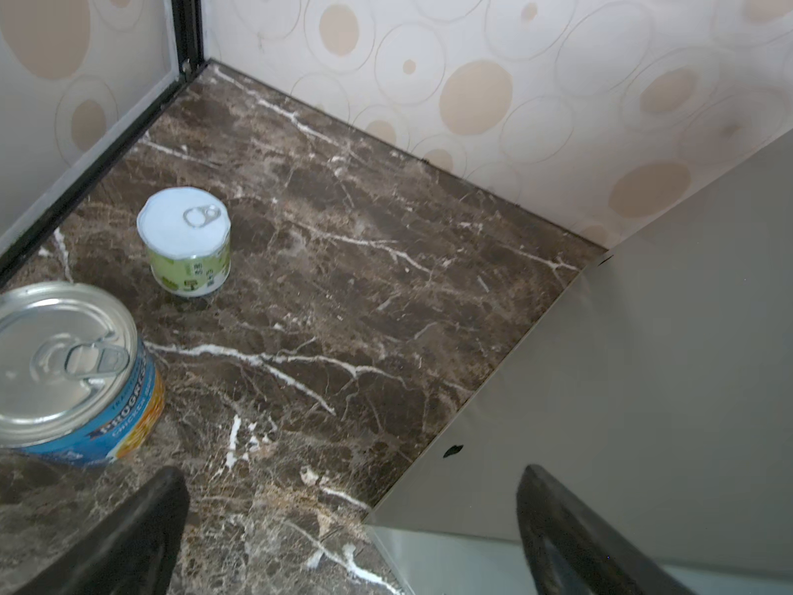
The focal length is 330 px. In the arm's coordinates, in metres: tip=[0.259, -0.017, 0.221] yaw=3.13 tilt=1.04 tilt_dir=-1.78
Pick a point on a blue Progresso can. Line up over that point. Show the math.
Blue Progresso can: at (48, 370)
Going straight down, the gripper lands at: (262, 505)
Offset right in the image ≈ -0.132 m
Offset up in the image ≈ 0.058 m
Image right, in the arm's axes = (cos(yaw), sin(yaw)) = (cos(3.13), sin(3.13)) = (-1.000, 0.012)
Image up, in the arm's axes = (-sin(yaw), cos(yaw)) = (-0.012, -1.000)
Move = offset right × image right + offset up × image up = -0.132 × (-1.000, 0.012) + 0.058 × (-0.012, -1.000) = (0.131, -0.060) m
Goal = tip + move = (0.259, -0.017) + (0.131, -0.060) = (0.390, -0.077) m
Distance to move = √(0.131² + (-0.060)²) = 0.144 m
Lined up before the move (within 0.02 m)? 0.144 ≥ 0.02, so no
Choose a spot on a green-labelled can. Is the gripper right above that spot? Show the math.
Green-labelled can: at (185, 242)
Going straight down, the gripper lands at: (262, 505)
Offset right in the image ≈ -0.095 m
Offset up in the image ≈ 0.185 m
Image right, in the arm's axes = (cos(yaw), sin(yaw)) = (cos(3.13), sin(3.13)) = (-1.000, 0.012)
Image up, in the arm's axes = (-sin(yaw), cos(yaw)) = (-0.012, -1.000)
Move = offset right × image right + offset up × image up = -0.095 × (-1.000, 0.012) + 0.185 × (-0.012, -1.000) = (0.093, -0.186) m
Goal = tip + move = (0.259, -0.017) + (0.093, -0.186) = (0.352, -0.203) m
Distance to move = √(0.093² + (-0.186)²) = 0.208 m
Lined up (within 0.02 m)? 0.208 ≥ 0.02, so no
